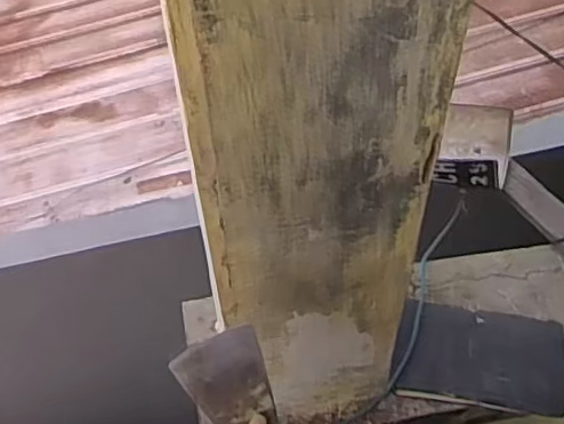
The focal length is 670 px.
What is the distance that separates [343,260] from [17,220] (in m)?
2.264

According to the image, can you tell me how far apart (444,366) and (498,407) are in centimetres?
8.6

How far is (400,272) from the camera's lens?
0.676 metres

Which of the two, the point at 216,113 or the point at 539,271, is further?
the point at 539,271

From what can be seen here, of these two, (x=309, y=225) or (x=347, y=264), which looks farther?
(x=347, y=264)

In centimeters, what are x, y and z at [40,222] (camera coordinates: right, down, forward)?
(-93.9, 4.0, 261.6)

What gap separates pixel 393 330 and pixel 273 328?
15.8 centimetres

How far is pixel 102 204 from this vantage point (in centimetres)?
263.6

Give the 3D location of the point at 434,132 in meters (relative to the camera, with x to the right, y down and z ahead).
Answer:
(0.118, -0.062, 0.516)

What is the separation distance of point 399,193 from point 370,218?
0.038 meters

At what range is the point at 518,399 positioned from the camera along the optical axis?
89.8 centimetres

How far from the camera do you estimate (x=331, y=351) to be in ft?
2.579

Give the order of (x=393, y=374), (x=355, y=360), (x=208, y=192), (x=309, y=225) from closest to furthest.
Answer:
(x=208, y=192)
(x=309, y=225)
(x=355, y=360)
(x=393, y=374)

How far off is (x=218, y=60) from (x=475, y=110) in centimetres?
78.1

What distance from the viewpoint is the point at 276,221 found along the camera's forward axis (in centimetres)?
56.5

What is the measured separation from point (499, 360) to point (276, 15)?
26.74 inches

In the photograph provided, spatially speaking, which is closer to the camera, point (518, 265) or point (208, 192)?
point (208, 192)

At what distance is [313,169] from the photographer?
522 millimetres

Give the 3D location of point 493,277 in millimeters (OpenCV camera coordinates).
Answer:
(315, 97, 996)

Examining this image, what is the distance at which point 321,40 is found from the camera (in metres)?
0.427

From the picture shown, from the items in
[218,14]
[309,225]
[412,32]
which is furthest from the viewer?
[309,225]

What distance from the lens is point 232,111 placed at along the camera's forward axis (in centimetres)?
45.6

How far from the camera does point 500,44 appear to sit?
2755 mm
